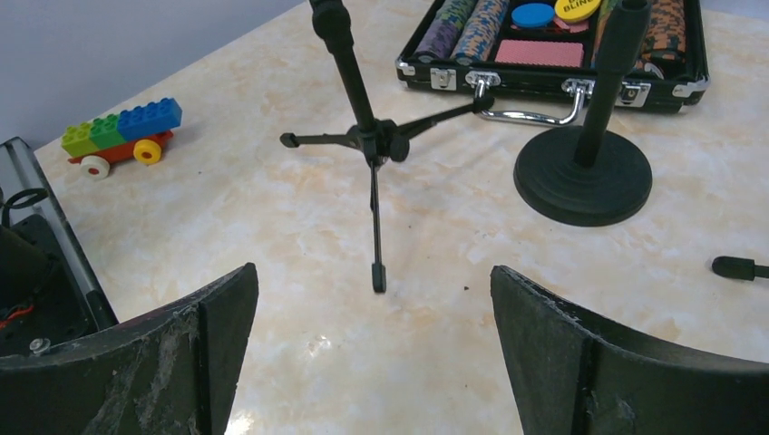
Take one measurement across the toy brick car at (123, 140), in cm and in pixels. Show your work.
Real size: about 12.7 cm
Opposite edges: (70, 157), (179, 124)
Size in pixels = sqrt((179 - 70)^2 + (157 - 124)^2) = 114 px
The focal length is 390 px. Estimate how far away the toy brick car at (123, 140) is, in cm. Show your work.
Depth = focal length * real size / size in pixels = 390 * 12.7 / 114 = 43.4 cm
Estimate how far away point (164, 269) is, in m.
0.359
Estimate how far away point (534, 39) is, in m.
0.466
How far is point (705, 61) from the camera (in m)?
0.362
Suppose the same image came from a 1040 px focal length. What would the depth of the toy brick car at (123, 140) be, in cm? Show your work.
Depth = focal length * real size / size in pixels = 1040 * 12.7 / 114 = 115.9 cm
